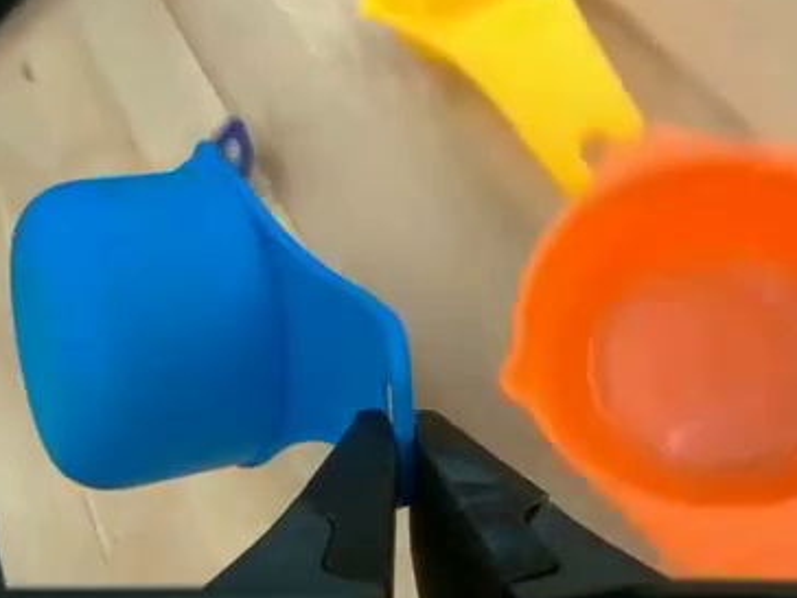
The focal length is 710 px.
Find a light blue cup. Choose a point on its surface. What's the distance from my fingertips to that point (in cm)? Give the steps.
Where the fingertips would meet: at (403, 438), depth ≈ 10.9 cm
Light blue cup: at (213, 353), depth ≈ 13.6 cm
Ahead = object depth - fingertip depth = 13.6 - 10.9 = 2.7 cm
Right of the fingertips ≈ -3.4 cm
Down from the fingertips ≈ -1.2 cm
Straight-line distance = √(ahead² + right² + down²) = √(2.7² + (-3.4)² + (-1.2)²) = 4.5 cm
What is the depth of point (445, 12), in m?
0.249
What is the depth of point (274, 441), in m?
0.149
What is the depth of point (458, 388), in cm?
22.9
